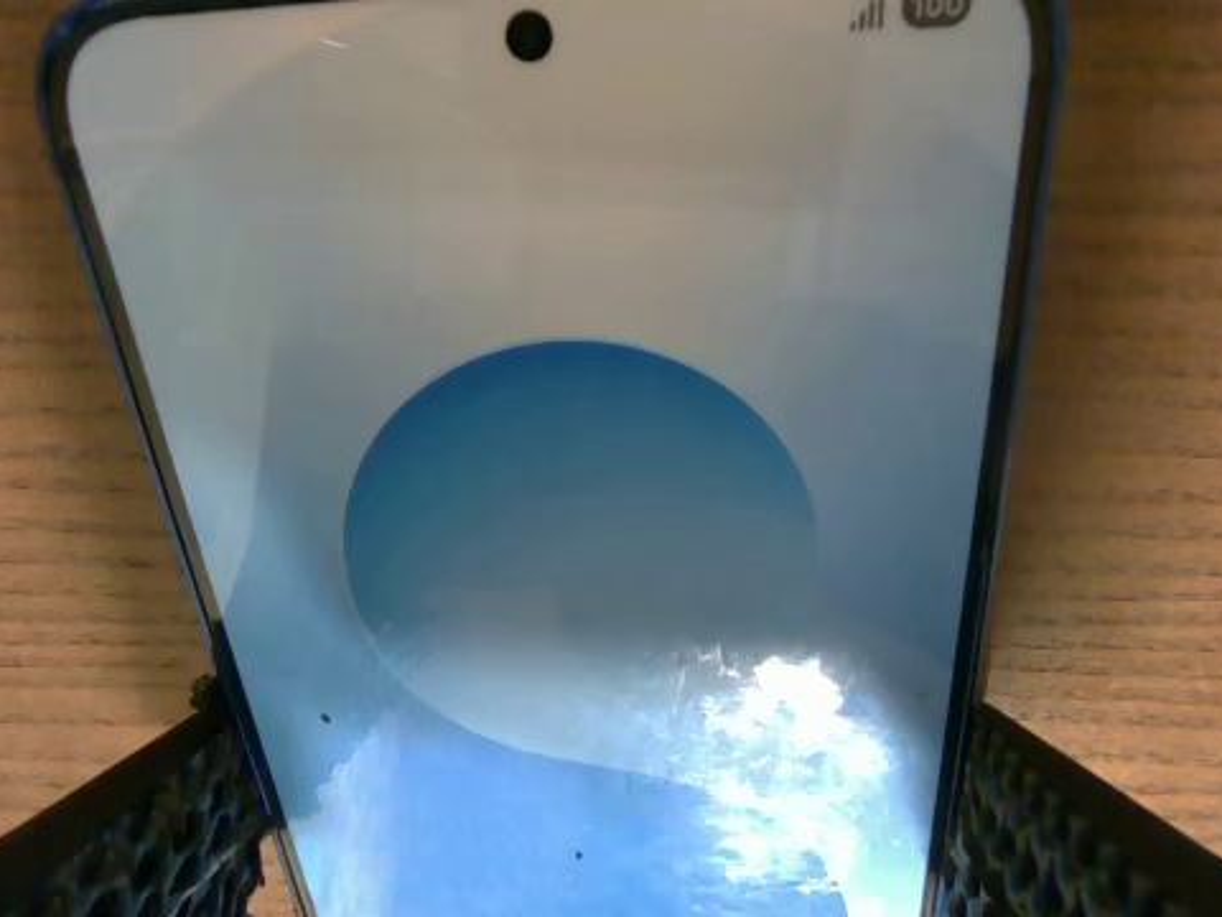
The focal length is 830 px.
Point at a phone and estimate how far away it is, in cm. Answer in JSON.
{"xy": [561, 266], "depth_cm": 6.9}
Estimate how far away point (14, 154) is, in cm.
7.1
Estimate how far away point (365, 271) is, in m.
0.069
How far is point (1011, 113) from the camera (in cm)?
6.4
